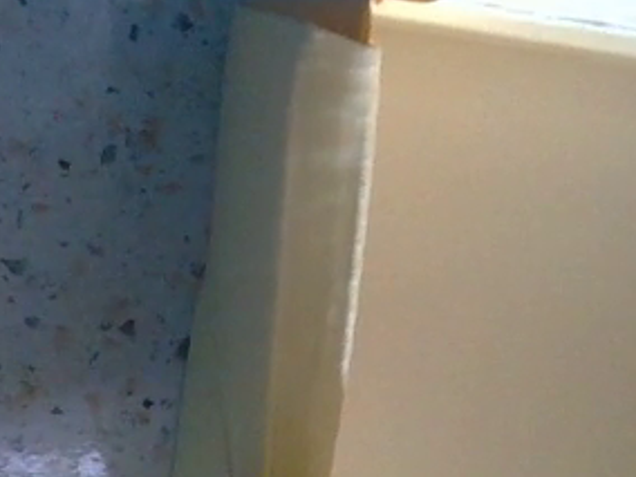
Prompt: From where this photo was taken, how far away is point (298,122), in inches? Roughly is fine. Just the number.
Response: 3

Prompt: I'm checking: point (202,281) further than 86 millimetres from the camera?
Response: Yes

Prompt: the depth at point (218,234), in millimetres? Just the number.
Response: 105

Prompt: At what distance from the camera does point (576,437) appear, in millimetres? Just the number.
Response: 142

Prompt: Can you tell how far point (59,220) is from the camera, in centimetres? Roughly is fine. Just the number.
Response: 10

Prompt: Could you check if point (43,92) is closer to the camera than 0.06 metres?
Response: No

